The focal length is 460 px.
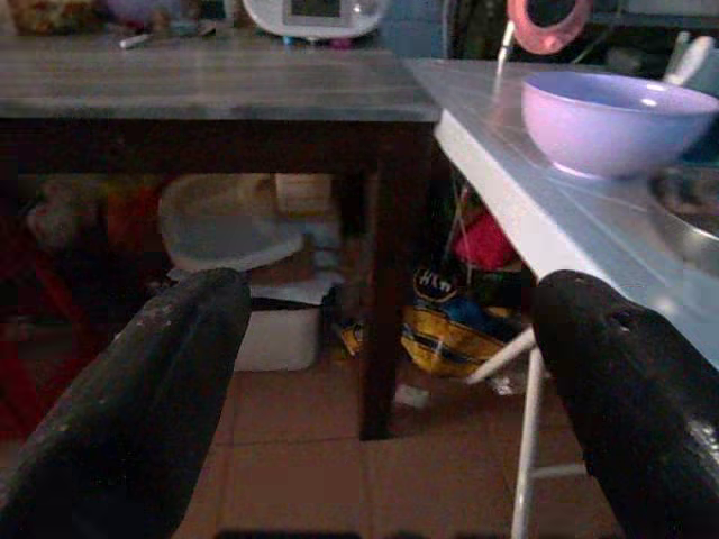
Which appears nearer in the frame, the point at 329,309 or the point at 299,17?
the point at 299,17

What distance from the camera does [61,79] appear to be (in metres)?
0.555

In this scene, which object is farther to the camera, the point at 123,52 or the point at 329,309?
the point at 329,309

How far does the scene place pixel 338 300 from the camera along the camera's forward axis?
1.014 meters

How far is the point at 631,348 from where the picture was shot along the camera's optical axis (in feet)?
0.226

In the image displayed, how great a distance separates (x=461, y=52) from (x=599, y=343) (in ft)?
3.472

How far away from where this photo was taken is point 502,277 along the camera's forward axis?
3.334 feet

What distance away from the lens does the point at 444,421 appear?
3.245 ft

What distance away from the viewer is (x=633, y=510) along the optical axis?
6.6 cm

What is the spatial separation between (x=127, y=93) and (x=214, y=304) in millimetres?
540

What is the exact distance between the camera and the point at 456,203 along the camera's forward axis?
1037mm

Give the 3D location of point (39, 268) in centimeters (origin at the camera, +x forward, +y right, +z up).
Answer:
(87.4, -62.7, -0.2)

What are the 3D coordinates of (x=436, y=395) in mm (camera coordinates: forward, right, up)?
(1042, 165, -293)

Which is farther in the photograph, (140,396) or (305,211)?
(305,211)

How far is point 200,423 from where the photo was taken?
74 millimetres

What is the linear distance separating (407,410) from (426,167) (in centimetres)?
61.7

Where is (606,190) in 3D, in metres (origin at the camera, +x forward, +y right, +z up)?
(0.346, 0.184, 0.059)

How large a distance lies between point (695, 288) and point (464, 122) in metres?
0.298

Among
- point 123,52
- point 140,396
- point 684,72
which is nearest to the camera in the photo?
point 140,396

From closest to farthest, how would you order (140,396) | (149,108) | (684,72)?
(140,396) → (684,72) → (149,108)

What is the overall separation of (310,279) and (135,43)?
20.43 inches

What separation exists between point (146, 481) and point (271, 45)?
86.4cm

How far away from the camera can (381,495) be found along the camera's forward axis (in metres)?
0.858
